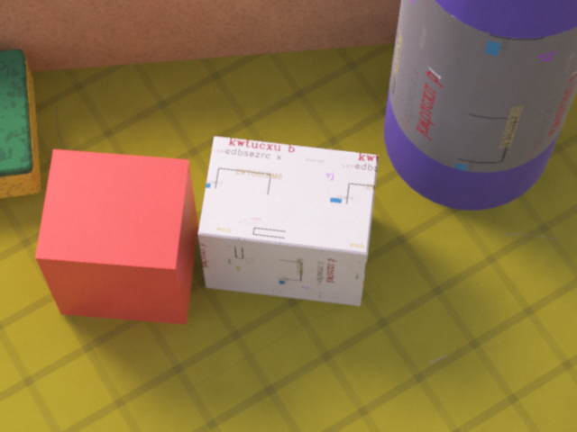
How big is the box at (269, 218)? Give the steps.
Real size: about 6.7 cm
Edges: (202, 211), (370, 230)
Size in the image = sqrt((370 - 202)^2 + (230 - 211)^2) = 169 px
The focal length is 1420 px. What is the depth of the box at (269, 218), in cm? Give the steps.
Depth = focal length * real size / size in the image = 1420 * 6.7 / 169 = 56.3 cm
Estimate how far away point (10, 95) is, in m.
0.61
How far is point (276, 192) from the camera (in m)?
0.56
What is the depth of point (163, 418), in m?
0.59
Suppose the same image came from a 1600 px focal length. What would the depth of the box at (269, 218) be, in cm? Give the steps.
Depth = focal length * real size / size in the image = 1600 * 6.7 / 169 = 63.4 cm
